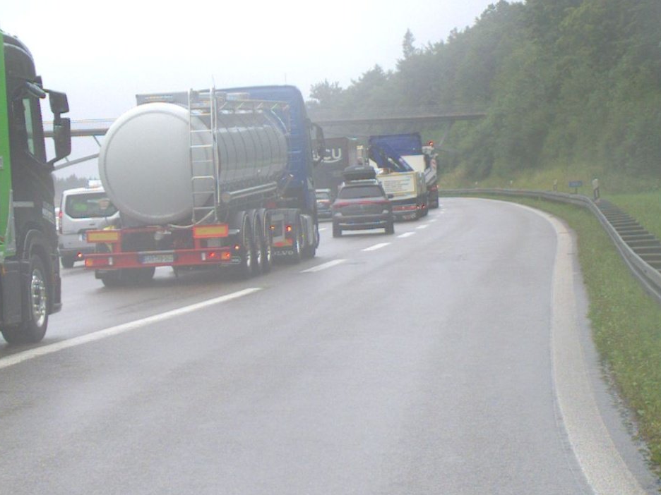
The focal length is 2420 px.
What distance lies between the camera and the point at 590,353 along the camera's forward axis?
22.1 metres

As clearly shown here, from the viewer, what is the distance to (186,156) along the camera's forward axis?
129ft

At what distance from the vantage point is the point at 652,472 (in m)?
13.3

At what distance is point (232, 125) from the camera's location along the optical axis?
39401 millimetres

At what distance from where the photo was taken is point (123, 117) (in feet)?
129

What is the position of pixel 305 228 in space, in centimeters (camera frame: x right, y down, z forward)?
(-47, -37, 4594)

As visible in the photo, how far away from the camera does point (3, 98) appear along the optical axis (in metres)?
23.4

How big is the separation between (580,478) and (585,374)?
21.8ft

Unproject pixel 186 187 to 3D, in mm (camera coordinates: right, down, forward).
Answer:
(-2348, -978, 39323)

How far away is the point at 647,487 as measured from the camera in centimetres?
1248

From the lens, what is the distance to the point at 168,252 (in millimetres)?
39072

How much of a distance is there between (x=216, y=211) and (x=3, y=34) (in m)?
16.2

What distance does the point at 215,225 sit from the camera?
38865 millimetres

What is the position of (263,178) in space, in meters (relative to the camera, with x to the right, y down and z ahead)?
(-1.22, -1.25, 43.73)
